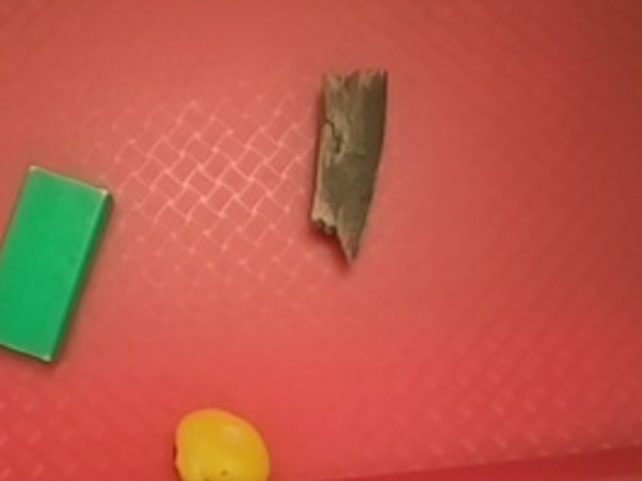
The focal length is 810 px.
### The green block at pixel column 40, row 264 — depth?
It's about 26.9 centimeters away.

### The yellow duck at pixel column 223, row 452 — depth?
It's about 26.0 centimeters away.

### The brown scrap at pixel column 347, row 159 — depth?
It's about 27.3 centimeters away.

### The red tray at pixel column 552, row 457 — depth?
It's about 27.7 centimeters away.

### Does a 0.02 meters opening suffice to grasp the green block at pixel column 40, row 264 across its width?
No.

